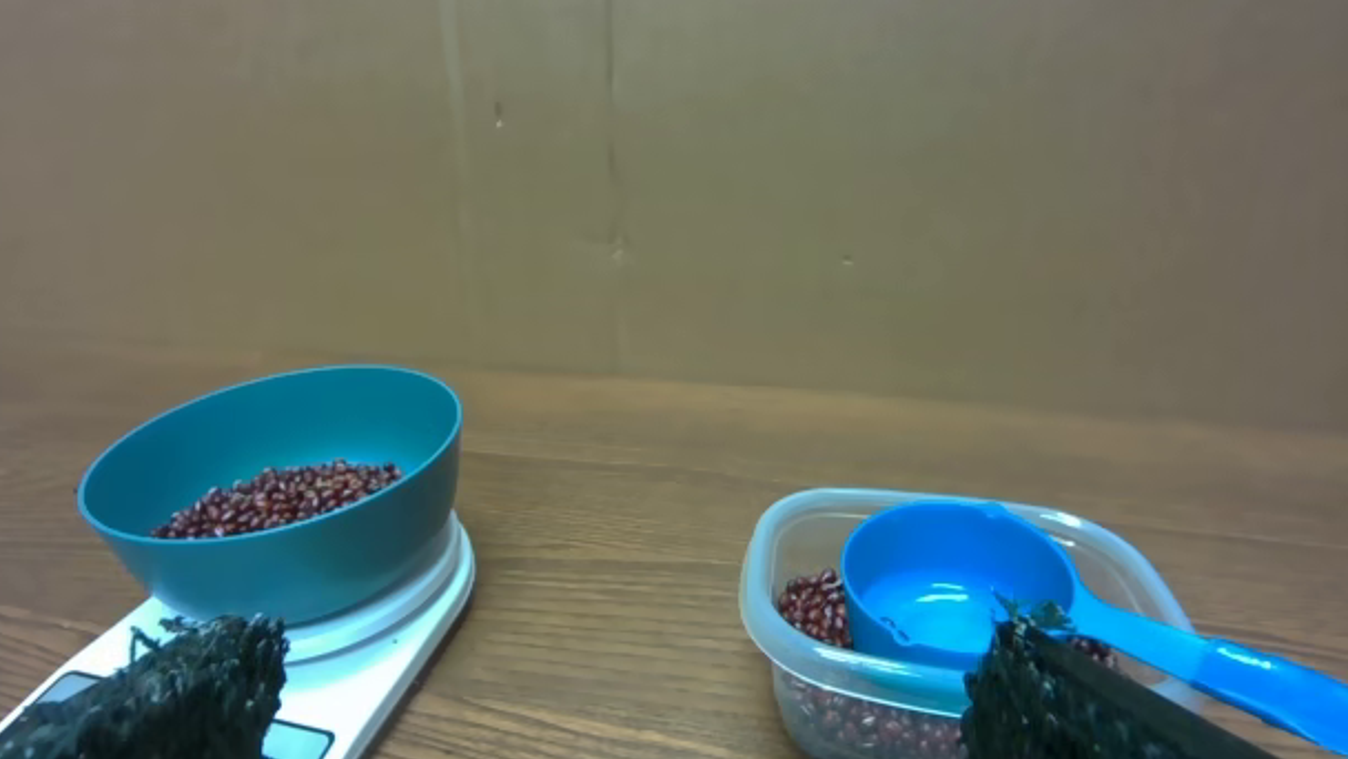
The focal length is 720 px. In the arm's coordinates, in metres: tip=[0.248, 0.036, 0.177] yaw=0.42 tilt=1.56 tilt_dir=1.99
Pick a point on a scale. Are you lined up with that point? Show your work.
Scale: pixel (358, 658)
Where the gripper would land, going straight down: below the picture
Gap right in the picture ≈ -0.128 m
Gap up in the picture ≈ 0.167 m
Picture right, in the arm's axes = (cos(yaw), sin(yaw)) = (cos(0.42), sin(0.42)) = (0.913, 0.408)
Picture up, in the arm's axes = (-sin(yaw), cos(yaw)) = (-0.408, 0.913)
Move = gap right × picture right + gap up × picture up = -0.128 × (0.913, 0.408) + 0.167 × (-0.408, 0.913) = (-0.185, 0.100) m
New position = tip + move = (0.248, 0.036) + (-0.185, 0.100) = (0.063, 0.136) m
Distance to move = √((-0.185)² + 0.100²) = 0.210 m
Lined up (within 0.02 m)? 0.210 ≥ 0.02, so no
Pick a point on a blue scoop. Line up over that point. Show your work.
Blue scoop: pixel (943, 553)
Where the gripper would land, going straight down: below the picture
Gap right in the picture ≈ 0.135 m
Gap up in the picture ≈ 0.195 m
Picture right, in the arm's axes = (cos(yaw), sin(yaw)) = (cos(0.42), sin(0.42)) = (0.913, 0.408)
Picture up, in the arm's axes = (-sin(yaw), cos(yaw)) = (-0.408, 0.913)
Move = gap right × picture right + gap up × picture up = 0.135 × (0.913, 0.408) + 0.195 × (-0.408, 0.913) = (0.044, 0.233) m
New position = tip + move = (0.248, 0.036) + (0.044, 0.233) = (0.292, 0.269) m
Distance to move = √(0.044² + 0.233²) = 0.237 m
Lined up before the move (within 0.02 m)? 0.237 ≥ 0.02, so no
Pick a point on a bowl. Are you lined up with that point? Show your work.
Bowl: pixel (362, 413)
Where the gripper would land, going straight down: below the picture
Gap right in the picture ≈ -0.164 m
Gap up in the picture ≈ 0.301 m
Picture right, in the arm's axes = (cos(yaw), sin(yaw)) = (cos(0.42), sin(0.42)) = (0.913, 0.408)
Picture up, in the arm's axes = (-sin(yaw), cos(yaw)) = (-0.408, 0.913)
Move = gap right × picture right + gap up × picture up = -0.164 × (0.913, 0.408) + 0.301 × (-0.408, 0.913) = (-0.273, 0.208) m
New position = tip + move = (0.248, 0.036) + (-0.273, 0.208) = (-0.025, 0.244) m
Distance to move = √((-0.273)² + 0.208²) = 0.343 m
Lined up (within 0.02 m)? 0.343 ≥ 0.02, so no
